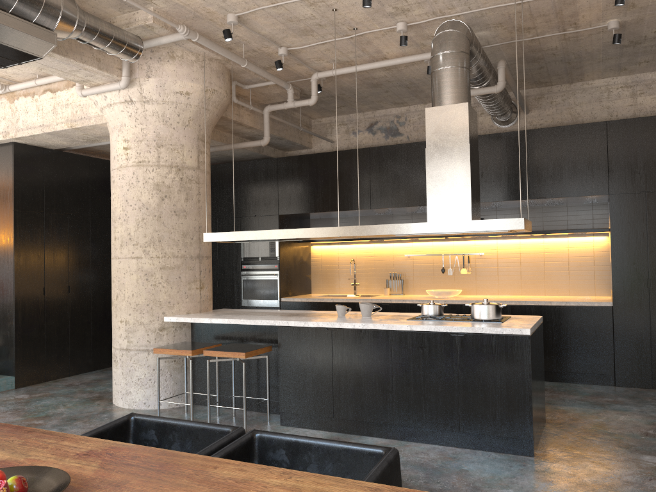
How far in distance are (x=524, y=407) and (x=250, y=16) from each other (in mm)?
4162

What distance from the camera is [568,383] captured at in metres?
6.62

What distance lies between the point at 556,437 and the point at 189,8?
488 centimetres

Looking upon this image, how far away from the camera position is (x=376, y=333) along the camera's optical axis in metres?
4.74

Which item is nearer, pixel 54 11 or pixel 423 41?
pixel 54 11

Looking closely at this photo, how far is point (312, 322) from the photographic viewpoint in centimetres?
500

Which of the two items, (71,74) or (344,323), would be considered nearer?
(344,323)

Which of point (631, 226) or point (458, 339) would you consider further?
point (631, 226)

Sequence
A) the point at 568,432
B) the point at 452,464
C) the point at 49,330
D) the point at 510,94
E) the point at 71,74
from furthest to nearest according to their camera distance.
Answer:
the point at 510,94
the point at 49,330
the point at 71,74
the point at 568,432
the point at 452,464

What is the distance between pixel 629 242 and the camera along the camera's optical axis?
638 centimetres

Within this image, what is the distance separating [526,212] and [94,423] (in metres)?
5.92

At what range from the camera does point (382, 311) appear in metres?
7.63

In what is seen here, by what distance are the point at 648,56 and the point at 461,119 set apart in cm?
344

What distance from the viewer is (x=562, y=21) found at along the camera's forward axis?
5595 millimetres

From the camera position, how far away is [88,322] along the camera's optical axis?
25.9 ft

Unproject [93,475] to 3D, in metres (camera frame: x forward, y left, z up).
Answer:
(1.97, 0.82, -0.80)

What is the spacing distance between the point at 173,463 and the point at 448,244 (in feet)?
21.9

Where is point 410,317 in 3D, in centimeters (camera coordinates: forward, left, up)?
(521, -75, -65)

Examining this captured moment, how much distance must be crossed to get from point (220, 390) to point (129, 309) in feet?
4.12

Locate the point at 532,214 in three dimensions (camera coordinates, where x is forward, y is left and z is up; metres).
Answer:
(7.78, -2.80, 0.43)

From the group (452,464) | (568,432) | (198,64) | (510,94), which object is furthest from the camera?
(510,94)

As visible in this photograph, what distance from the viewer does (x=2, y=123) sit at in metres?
6.85

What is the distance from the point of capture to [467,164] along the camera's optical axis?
4718mm
